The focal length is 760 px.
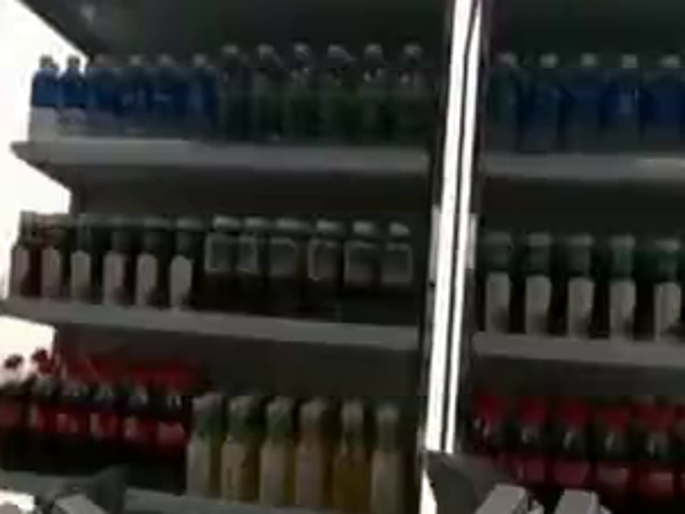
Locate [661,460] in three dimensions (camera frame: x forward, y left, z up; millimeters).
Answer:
(1364, -559, -361)

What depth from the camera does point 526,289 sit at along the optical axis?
1447 mm

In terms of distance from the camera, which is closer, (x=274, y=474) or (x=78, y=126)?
(x=274, y=474)

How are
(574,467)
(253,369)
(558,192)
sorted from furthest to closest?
(253,369) → (558,192) → (574,467)

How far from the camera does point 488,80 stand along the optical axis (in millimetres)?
1386

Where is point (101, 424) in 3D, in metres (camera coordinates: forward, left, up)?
(1.466, 0.489, -0.338)

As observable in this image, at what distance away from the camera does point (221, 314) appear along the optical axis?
4.877 ft

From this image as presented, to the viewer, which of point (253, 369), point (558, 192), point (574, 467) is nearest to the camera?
point (574, 467)

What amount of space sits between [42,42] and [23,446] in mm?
1303

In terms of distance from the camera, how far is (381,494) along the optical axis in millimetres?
1392

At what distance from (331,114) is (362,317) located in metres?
0.415

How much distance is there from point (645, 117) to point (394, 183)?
0.482 m

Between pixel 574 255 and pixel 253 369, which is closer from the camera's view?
pixel 574 255

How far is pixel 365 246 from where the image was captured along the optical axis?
59.07 inches

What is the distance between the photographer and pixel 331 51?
158.3cm

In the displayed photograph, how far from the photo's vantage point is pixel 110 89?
5.327 ft

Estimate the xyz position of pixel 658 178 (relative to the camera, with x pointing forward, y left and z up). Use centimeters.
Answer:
(144.3, -56.8, 13.8)

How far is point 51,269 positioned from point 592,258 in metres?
1.087

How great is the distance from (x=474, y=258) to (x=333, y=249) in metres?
0.271

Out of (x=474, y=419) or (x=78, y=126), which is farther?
(x=78, y=126)

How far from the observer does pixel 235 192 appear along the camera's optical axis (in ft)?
5.637

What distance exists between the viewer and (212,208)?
71.60 inches

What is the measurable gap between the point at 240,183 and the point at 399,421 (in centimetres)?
61.2
